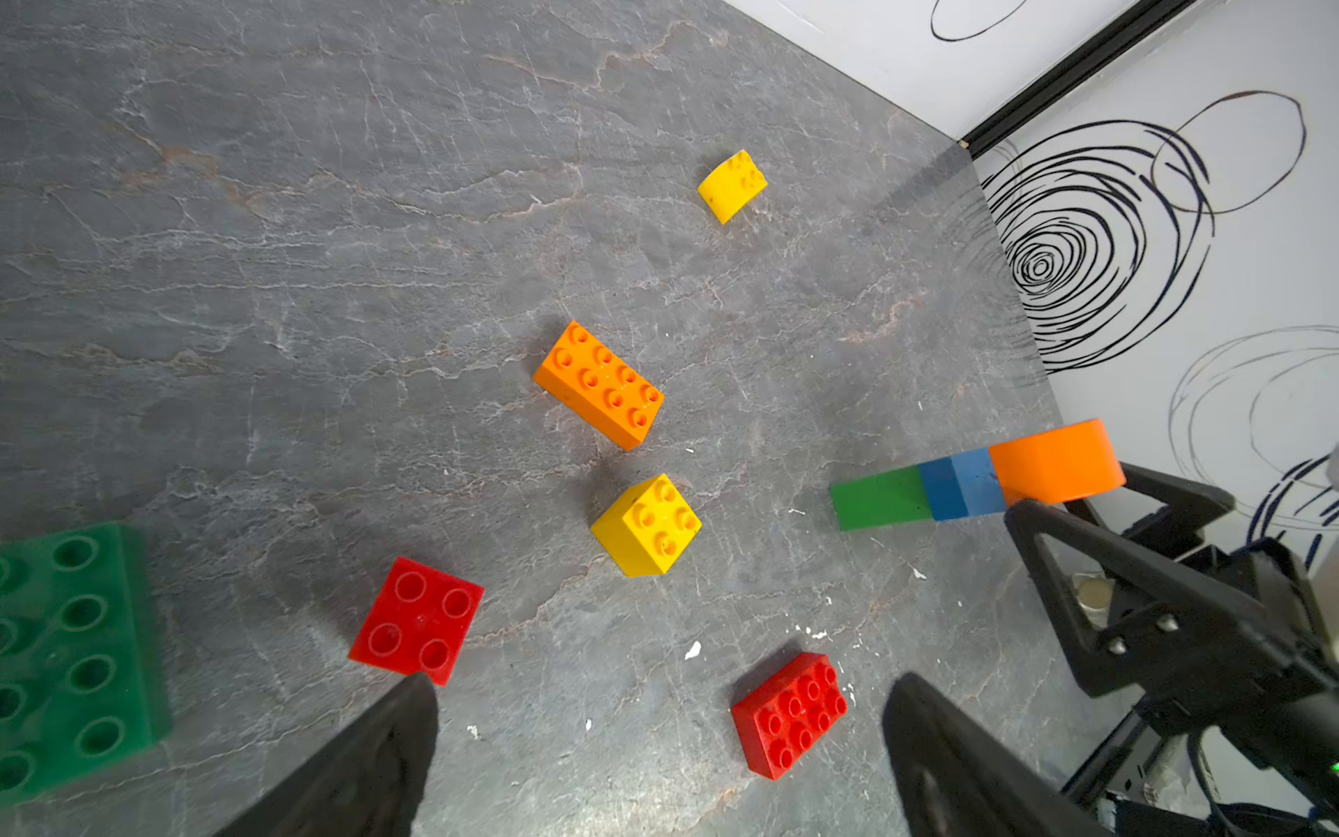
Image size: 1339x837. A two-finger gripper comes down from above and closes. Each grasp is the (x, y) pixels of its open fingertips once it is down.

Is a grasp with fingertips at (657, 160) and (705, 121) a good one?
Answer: No

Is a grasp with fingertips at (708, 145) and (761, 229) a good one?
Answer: Yes

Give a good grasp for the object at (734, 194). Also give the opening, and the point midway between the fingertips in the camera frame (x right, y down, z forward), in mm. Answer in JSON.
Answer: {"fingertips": [[709, 160], [751, 220]], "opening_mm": 53, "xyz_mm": [52, -171, 364]}

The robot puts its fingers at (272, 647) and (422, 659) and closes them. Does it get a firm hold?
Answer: No

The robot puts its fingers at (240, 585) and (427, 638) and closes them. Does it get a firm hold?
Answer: No

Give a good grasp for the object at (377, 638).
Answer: [[340, 594], [481, 640]]

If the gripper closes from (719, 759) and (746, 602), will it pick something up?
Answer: No

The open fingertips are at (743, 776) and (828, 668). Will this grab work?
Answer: Yes

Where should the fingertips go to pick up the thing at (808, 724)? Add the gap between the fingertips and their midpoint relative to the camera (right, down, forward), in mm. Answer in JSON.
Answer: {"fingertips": [[762, 658], [799, 766]], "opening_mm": 57, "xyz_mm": [65, 151, 261]}

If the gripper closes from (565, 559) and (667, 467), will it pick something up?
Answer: Yes

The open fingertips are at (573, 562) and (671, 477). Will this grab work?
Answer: Yes

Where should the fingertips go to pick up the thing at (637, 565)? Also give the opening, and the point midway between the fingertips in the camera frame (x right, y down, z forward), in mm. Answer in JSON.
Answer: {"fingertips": [[606, 448], [676, 599]], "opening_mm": 82, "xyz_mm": [-12, 48, 242]}

